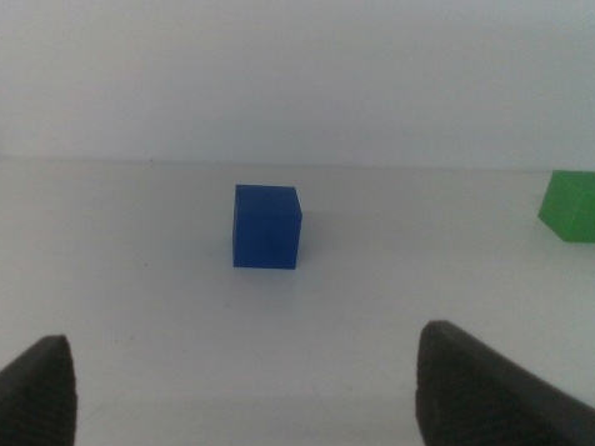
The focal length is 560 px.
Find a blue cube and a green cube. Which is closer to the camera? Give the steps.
Blue cube: at (268, 225), depth ≈ 43.9 cm
Green cube: at (585, 205), depth ≈ 50.2 cm
Comparison: 43.9 < 50.2
Closer to the camera: blue cube
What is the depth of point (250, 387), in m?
0.347
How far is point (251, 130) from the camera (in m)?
0.636
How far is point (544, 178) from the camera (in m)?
0.651
